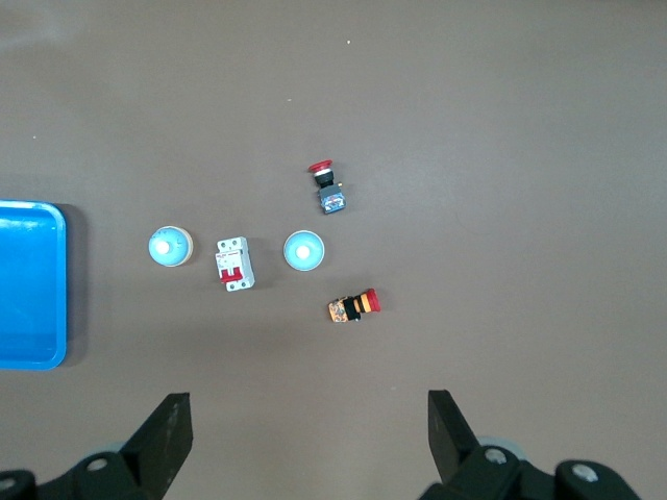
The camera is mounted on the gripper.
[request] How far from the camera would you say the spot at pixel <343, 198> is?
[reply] Approx. 0.62 metres
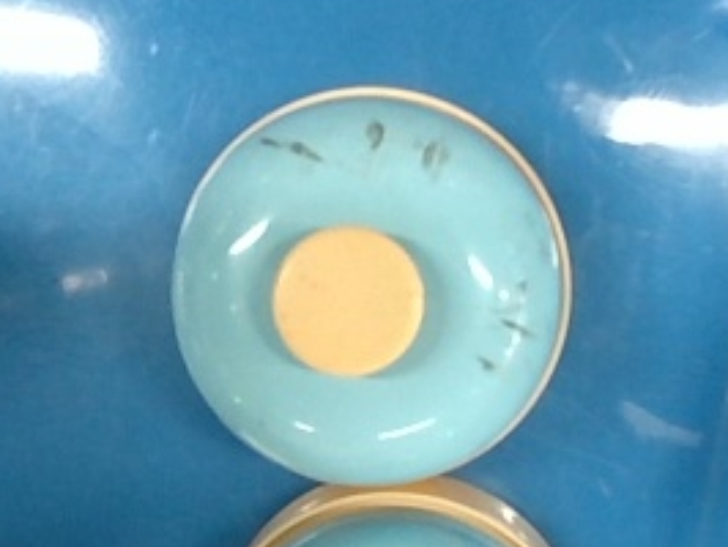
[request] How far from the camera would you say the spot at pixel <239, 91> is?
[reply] Approx. 0.18 metres
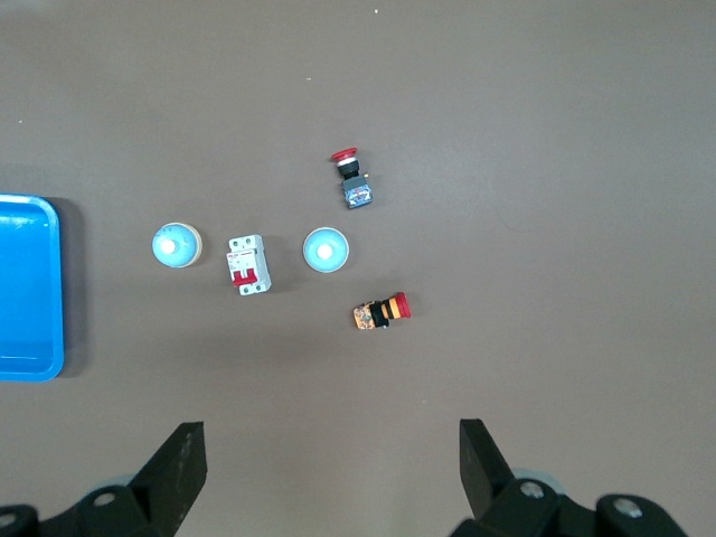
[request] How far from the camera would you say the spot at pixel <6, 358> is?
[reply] Approx. 0.63 metres
